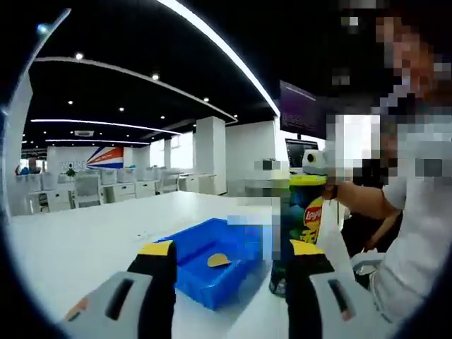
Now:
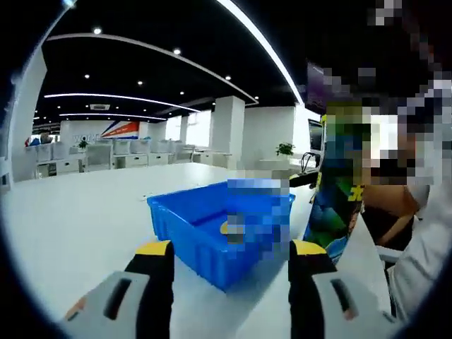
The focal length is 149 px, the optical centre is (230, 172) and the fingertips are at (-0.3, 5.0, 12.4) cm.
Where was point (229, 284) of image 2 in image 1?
[217, 305]
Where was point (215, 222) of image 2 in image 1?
[204, 257]
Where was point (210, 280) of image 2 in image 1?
[200, 303]
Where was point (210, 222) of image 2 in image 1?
[199, 257]
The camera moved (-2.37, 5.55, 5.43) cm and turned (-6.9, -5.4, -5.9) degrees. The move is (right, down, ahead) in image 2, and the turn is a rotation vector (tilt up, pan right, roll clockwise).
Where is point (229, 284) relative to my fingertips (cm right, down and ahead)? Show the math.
Match in image 1: (217, 305)
Lens distortion: too large to triangulate
Depth ≈ 13.4 cm
Right of the camera ≈ -0.1 cm
Down from the camera ≈ 12.9 cm
From the fingertips = (right, down, depth) − fingertips = (-0.1, 12.9, 13.4) − (-0.3, 5.0, 12.4) = (0.2, 7.9, 1.0) cm
Between the fingers? no
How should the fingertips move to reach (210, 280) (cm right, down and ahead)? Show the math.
Match in image 1: (200, 303)
Lens distortion: too large to triangulate
Depth ≈ 13.8 cm
Right of the camera ≈ -2.4 cm
Down from the camera ≈ 12.5 cm
From the fingertips = (right, down, depth) − fingertips = (-2.4, 12.5, 13.8) − (-0.3, 5.0, 12.4) = (-2.1, 7.5, 1.4) cm
Between the fingers? no
